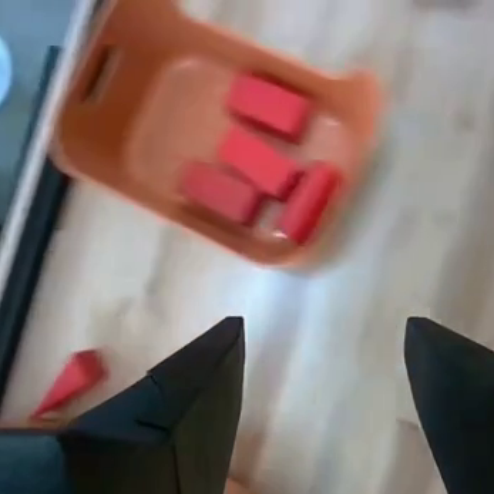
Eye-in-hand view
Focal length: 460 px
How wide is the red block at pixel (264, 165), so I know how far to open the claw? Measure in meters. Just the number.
0.029
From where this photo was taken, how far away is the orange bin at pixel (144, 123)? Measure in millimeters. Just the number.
384
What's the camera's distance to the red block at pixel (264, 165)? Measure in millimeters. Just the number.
341
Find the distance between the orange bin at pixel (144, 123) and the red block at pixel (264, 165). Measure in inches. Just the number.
4.7
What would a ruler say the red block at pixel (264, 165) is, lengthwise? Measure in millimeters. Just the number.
61
